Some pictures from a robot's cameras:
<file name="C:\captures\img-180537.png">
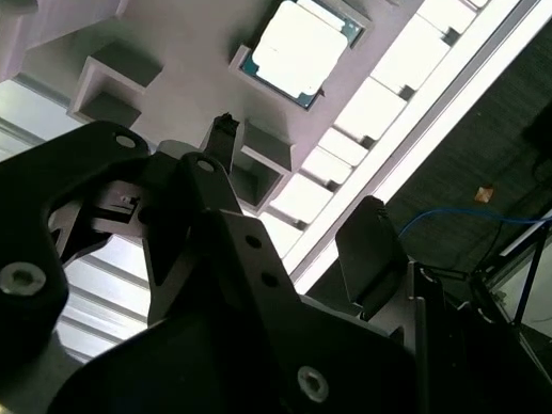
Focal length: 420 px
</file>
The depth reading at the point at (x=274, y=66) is 24 centimeters.
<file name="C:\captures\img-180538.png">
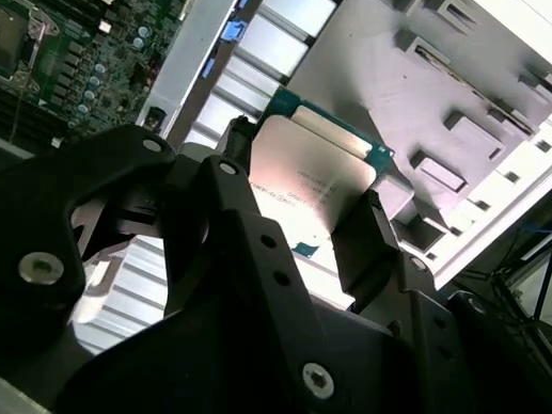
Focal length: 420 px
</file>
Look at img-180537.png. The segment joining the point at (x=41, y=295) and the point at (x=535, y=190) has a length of 140 centimeters.
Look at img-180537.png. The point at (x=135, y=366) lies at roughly 6 centimeters from the camera.
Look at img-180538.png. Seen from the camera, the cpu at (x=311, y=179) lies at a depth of 15 centimeters.
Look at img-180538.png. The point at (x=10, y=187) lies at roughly 8 centimeters from the camera.
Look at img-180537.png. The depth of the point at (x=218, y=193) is 11 centimeters.
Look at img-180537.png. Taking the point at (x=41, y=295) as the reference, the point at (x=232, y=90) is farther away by 20 centimeters.
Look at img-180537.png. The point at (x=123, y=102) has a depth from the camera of 26 centimeters.
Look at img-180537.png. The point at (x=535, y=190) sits 122 centimeters from the camera.
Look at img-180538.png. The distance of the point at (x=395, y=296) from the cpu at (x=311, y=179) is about 5 centimeters.
